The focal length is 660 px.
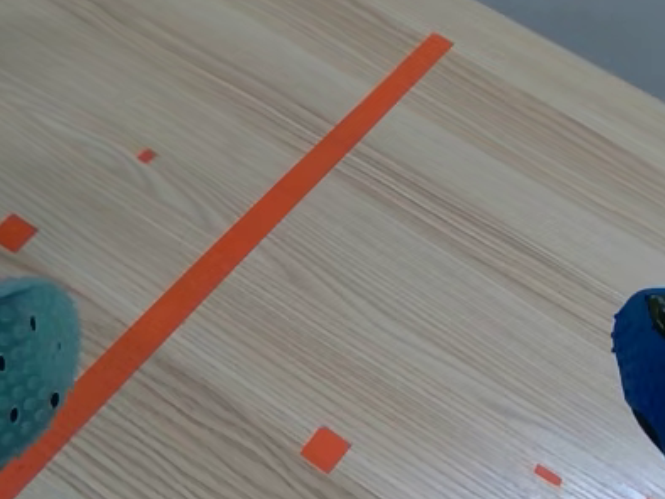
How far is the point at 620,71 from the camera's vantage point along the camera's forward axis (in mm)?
1203

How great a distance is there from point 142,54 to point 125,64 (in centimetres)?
1.5

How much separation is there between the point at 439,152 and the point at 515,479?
8.92 inches

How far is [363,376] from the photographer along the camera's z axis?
36.2 centimetres

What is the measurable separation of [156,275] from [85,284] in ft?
0.123

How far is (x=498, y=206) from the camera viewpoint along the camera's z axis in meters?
0.437

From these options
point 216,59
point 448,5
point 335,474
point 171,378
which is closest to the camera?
point 335,474

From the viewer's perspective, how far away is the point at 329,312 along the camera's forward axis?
1.254ft

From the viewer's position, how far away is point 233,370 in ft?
1.174

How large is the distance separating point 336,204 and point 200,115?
11.2 cm

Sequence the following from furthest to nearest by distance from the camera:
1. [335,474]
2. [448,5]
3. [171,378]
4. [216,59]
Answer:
[448,5]
[216,59]
[171,378]
[335,474]

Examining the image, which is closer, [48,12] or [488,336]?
[488,336]

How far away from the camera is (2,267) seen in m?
0.380

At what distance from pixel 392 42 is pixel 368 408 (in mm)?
296

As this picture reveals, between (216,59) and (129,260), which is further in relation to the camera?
(216,59)

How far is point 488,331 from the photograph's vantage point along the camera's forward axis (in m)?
0.384

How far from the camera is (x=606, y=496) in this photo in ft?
1.098

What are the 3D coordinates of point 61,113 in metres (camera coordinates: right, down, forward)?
(-0.171, -0.086, 0.444)

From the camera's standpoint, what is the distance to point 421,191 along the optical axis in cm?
43.7

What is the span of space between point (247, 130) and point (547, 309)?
0.228 metres

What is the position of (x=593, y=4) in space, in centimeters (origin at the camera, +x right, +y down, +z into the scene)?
(43.2, -40.8, 107.3)

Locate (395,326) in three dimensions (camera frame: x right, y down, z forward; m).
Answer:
(0.037, 0.045, 0.381)

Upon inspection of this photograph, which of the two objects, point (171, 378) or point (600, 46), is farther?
point (600, 46)
